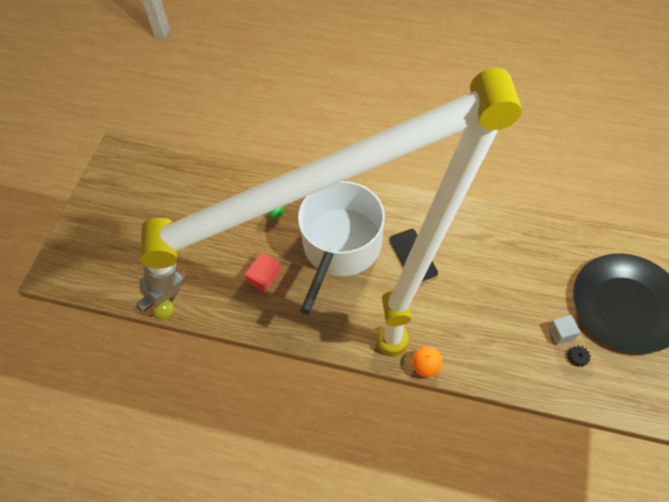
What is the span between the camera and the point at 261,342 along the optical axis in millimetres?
1481

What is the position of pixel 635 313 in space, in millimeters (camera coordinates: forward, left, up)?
(1484, -689, -142)

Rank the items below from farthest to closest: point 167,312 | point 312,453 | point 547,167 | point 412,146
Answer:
point 547,167, point 312,453, point 167,312, point 412,146

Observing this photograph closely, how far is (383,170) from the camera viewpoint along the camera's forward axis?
2.826 metres

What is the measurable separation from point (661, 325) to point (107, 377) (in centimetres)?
184.6

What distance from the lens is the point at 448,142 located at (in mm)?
2893

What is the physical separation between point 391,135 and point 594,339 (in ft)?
2.880

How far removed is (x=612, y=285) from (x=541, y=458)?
911mm

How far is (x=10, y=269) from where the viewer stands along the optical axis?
263.1 cm

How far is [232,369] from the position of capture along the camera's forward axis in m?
2.385

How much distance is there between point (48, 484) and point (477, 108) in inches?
80.64

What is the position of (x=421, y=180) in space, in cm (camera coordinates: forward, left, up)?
(279.3, -37.3, 30.4)

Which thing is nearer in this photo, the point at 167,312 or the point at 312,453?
the point at 167,312

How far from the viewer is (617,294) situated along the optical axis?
1.510m

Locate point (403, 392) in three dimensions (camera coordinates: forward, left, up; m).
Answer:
(2.319, -0.247, -0.507)

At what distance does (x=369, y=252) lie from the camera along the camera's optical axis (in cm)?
150.6

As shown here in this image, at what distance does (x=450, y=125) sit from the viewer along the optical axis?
816 mm

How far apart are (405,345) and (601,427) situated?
444 mm

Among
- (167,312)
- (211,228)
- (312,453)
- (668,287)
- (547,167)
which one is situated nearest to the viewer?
(211,228)

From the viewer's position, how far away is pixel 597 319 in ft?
4.842

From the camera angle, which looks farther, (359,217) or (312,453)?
(312,453)

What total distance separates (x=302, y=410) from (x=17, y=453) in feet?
3.278
